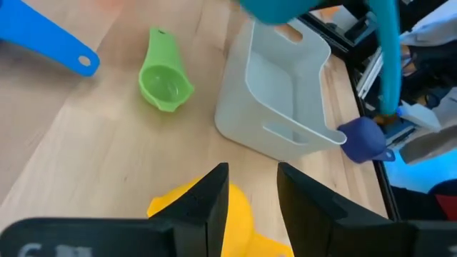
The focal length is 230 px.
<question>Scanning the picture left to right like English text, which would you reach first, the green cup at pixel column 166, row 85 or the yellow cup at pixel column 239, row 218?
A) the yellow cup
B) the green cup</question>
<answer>B)</answer>
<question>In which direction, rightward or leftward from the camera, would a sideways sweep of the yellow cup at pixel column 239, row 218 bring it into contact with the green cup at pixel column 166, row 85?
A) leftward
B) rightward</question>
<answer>A)</answer>
